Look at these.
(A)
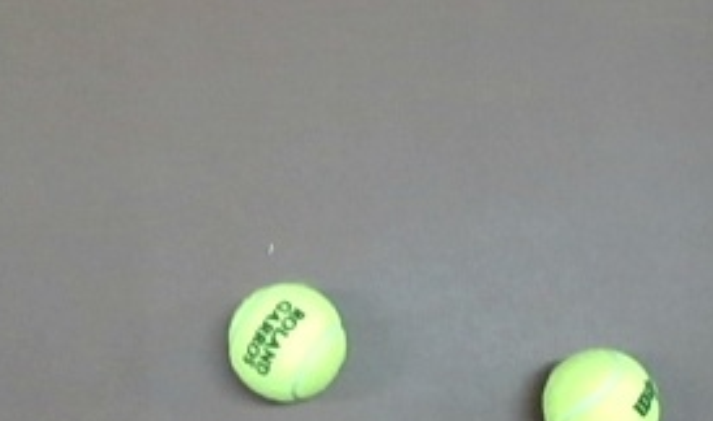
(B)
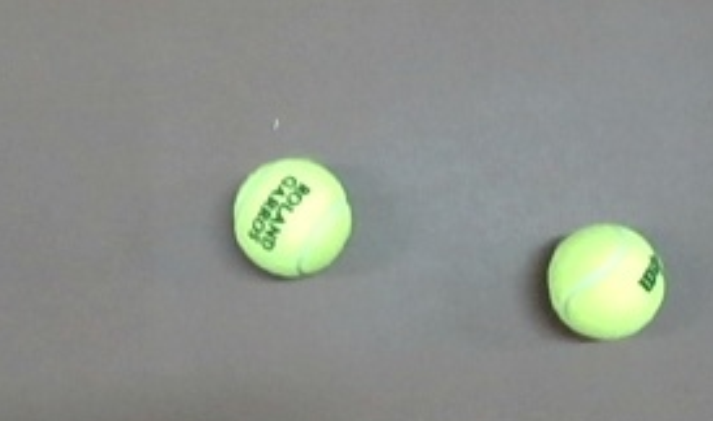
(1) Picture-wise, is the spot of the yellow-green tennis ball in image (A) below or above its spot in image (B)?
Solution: below
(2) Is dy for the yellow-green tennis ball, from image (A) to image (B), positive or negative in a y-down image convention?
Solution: negative
